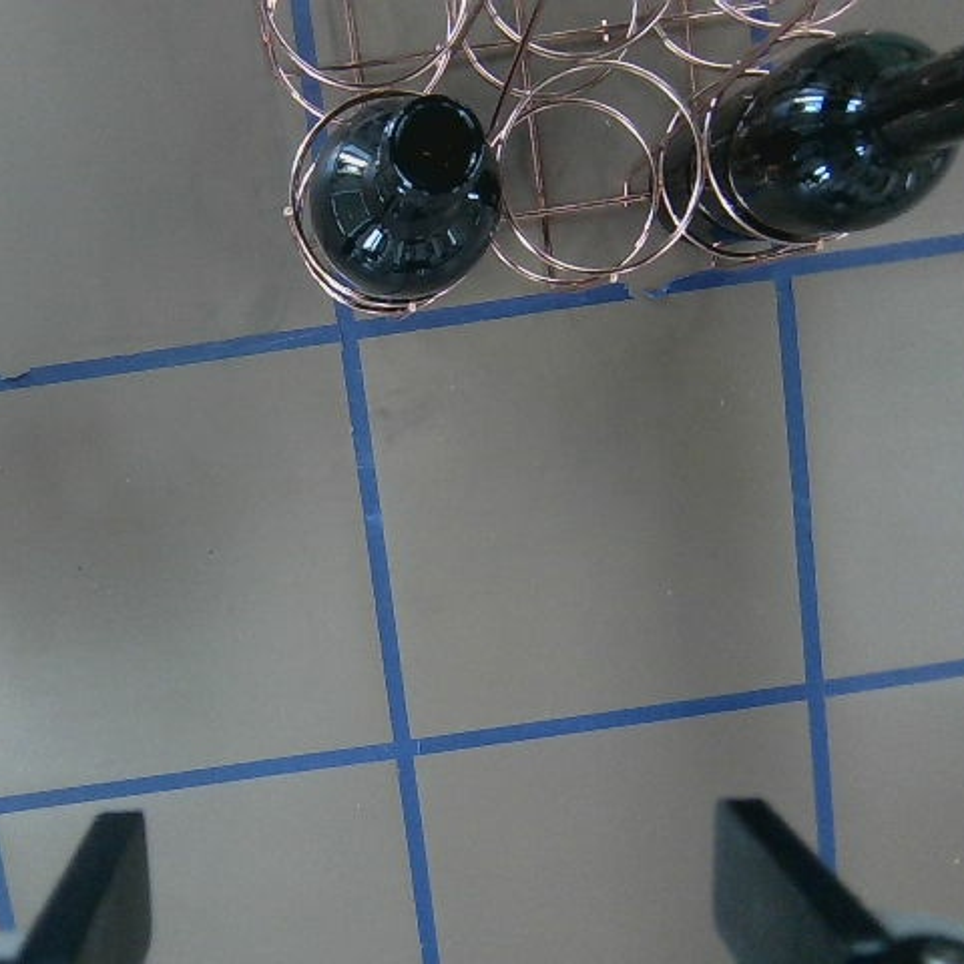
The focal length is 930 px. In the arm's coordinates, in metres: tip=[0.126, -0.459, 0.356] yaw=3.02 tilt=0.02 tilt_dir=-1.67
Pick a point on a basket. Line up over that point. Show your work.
Basket: pixel (571, 121)
Spot straight below the gripper: (380, 540)
Offset right in the picture: about 0.105 m
Offset up in the picture: about 0.224 m
Picture right, in the arm's axes = (cos(yaw), sin(yaw)) = (cos(3.02), sin(3.02)) = (-0.993, 0.121)
Picture up, in the arm's axes = (-sin(yaw), cos(yaw)) = (-0.121, -0.993)
Move = offset right * picture right + offset up * picture up = 0.105 * (-0.993, 0.121) + 0.224 * (-0.121, -0.993) = (-0.131, -0.210) m
Goal = tip + move = (0.126, -0.459) + (-0.131, -0.210) = (-0.005, -0.669) m
Distance to move = sqrt((-0.131)^2 + (-0.210)^2) = 0.248 m
Lined up to begin with (within 0.02 m)? 0.248 >= 0.02, so no
